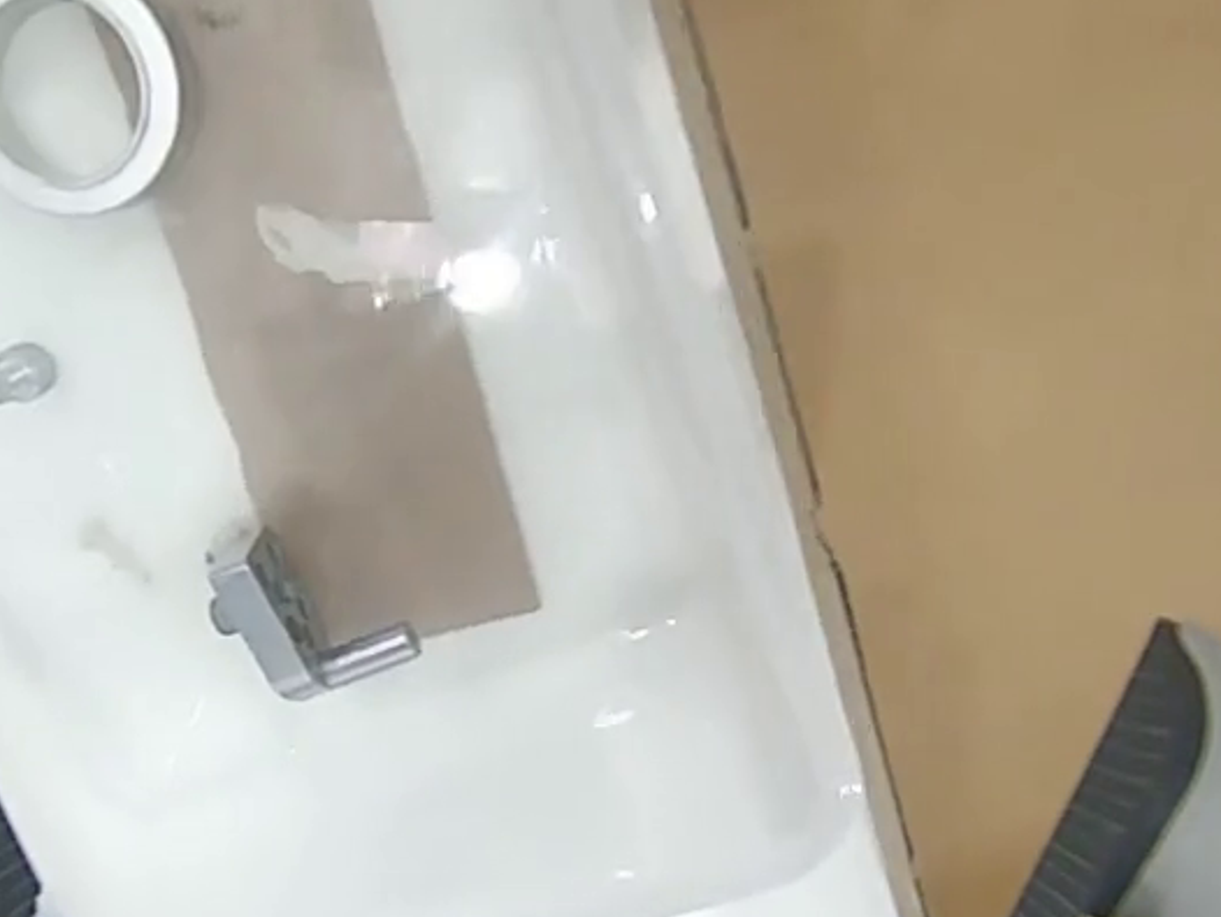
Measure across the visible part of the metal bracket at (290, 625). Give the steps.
Real span ≈ 4.7 cm
Endpoints: (210, 574), (368, 676)
Span in pixels = √((368 - 210)² + (676 - 574)²) = 188 px
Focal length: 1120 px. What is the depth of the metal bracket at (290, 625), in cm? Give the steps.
Depth = focal length × real span / span in pixels = 1120 × 4.7 / 188 = 28.0 cm
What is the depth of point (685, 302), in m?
0.253
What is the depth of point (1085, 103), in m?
0.235
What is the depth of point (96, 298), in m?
0.254
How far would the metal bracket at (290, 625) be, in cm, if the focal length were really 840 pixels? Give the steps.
Depth = focal length × real span / span in pixels = 840 × 4.7 / 188 = 21.0 cm
